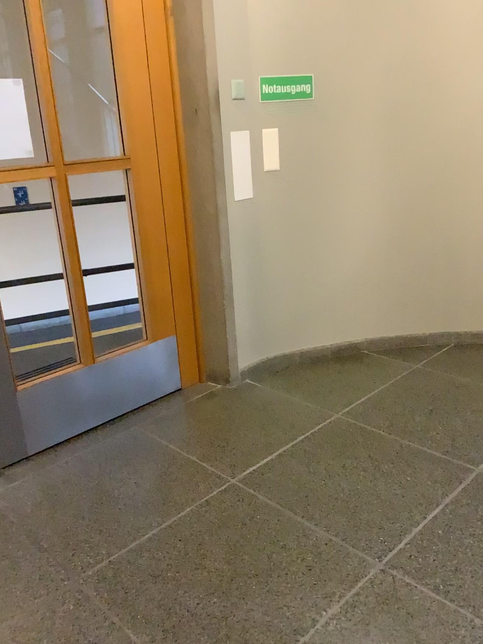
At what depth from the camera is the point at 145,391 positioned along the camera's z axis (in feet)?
9.77

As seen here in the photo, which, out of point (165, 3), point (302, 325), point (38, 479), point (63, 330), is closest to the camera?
point (38, 479)

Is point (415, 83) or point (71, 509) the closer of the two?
point (71, 509)

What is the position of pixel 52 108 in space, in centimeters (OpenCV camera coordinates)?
(-79, -89, 242)

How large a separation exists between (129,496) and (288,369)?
1298 mm

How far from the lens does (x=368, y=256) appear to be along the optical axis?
334cm

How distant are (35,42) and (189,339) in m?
1.53

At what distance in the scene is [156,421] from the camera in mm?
2844

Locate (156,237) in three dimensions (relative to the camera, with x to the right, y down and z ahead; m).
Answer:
(-0.42, -0.42, 2.88)

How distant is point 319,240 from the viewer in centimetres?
324

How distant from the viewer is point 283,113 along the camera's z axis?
2959 mm

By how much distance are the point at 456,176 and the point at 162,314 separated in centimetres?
179

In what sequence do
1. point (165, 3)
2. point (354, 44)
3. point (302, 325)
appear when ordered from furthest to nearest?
point (302, 325) → point (354, 44) → point (165, 3)

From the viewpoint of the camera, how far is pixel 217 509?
2156 mm

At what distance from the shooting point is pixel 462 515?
202 cm

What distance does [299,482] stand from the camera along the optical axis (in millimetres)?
2286

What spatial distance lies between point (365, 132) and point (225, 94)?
811 mm

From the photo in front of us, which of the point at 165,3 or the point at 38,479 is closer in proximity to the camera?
the point at 38,479

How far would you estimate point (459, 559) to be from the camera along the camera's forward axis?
6.06 feet

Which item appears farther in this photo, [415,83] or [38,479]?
[415,83]

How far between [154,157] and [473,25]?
179 cm

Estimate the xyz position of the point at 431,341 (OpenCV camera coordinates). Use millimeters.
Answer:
(1138, 120, 3488)

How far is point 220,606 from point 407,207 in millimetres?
2359
